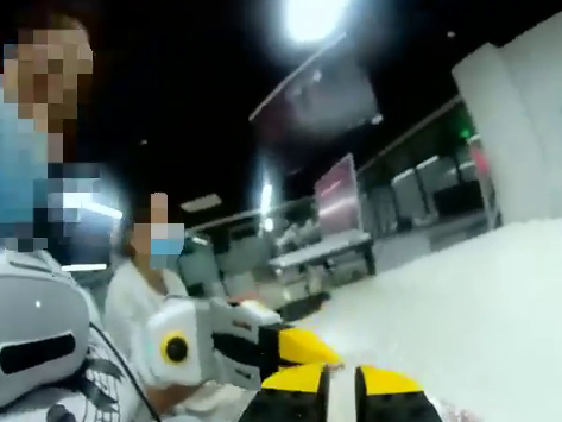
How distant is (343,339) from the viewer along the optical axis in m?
0.33

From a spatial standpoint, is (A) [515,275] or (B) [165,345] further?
(A) [515,275]

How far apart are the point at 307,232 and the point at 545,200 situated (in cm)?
368.9

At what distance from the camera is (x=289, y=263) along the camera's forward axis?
25.91 inches

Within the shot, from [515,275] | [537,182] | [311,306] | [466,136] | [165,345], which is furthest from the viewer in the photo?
[466,136]

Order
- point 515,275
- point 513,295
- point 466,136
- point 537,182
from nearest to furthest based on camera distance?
point 513,295
point 515,275
point 537,182
point 466,136

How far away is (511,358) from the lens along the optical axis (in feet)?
0.40

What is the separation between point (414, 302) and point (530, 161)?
283.0cm

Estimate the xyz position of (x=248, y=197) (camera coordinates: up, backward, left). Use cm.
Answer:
(24.2, -452.4, 58.3)

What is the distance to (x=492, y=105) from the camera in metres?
1.99

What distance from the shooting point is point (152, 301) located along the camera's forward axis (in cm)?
55.3

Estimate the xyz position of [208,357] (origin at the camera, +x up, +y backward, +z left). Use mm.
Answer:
(-118, -180, 67)

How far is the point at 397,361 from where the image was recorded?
0.22 metres

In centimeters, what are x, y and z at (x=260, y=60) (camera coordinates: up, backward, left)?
(163.3, -236.5, 30.1)

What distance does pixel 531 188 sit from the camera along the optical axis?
1705 mm

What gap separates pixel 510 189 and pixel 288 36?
2.96 meters

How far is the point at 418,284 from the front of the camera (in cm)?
48.4

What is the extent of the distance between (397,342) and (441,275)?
0.32m

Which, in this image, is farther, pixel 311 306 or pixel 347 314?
pixel 311 306

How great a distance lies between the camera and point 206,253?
409.7 cm

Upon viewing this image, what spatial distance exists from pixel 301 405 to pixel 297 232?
439.9 centimetres

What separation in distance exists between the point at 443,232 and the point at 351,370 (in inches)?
93.37

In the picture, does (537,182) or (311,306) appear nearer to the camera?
(311,306)
